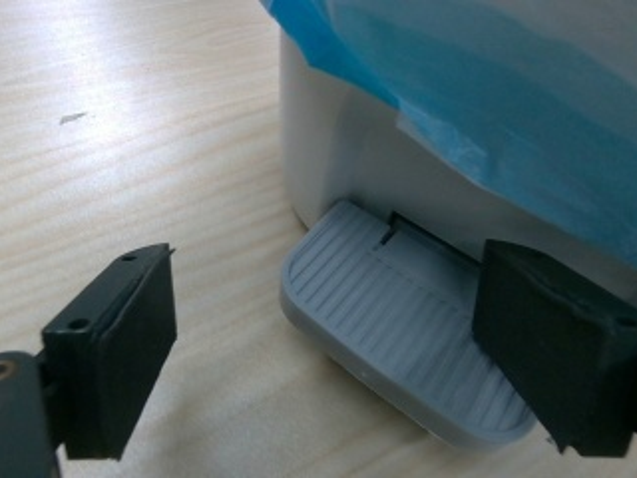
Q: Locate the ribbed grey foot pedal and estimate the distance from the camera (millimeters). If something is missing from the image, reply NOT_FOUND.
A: (397, 323), 114 mm
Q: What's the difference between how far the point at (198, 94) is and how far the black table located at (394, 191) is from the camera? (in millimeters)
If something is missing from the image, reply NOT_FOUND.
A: NOT_FOUND
